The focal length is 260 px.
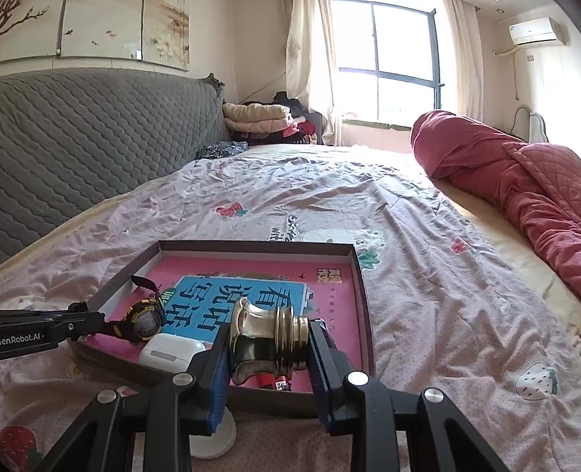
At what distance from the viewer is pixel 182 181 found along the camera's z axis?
2.566ft

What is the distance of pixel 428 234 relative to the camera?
45.5 cm

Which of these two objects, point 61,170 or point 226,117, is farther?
point 226,117

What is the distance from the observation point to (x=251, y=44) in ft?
7.68

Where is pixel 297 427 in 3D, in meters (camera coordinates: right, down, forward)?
(0.008, 0.137, 0.148)

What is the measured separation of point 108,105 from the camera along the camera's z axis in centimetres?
72.9

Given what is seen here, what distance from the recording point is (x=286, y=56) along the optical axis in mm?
2289

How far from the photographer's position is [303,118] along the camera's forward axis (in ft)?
7.83

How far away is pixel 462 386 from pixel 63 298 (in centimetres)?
51.6

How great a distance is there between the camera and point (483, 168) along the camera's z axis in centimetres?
71.1

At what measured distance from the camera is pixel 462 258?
0.37 m

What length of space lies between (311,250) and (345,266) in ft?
0.17

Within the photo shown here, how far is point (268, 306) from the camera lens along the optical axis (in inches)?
10.77

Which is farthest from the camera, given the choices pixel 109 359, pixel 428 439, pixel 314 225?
pixel 314 225

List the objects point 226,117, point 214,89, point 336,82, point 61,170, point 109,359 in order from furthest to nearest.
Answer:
1. point 336,82
2. point 226,117
3. point 214,89
4. point 61,170
5. point 109,359

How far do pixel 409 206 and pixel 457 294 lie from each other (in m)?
0.35

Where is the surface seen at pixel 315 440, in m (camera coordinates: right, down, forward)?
(0.021, 0.142, 0.139)

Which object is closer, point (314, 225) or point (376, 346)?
point (376, 346)

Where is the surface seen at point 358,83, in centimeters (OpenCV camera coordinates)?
(94.5, -208.2, 297.9)

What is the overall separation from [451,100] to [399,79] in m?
0.79

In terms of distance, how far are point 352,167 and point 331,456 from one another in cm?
94.5

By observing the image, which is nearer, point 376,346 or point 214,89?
point 376,346

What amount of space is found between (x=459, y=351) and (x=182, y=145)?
1422 millimetres
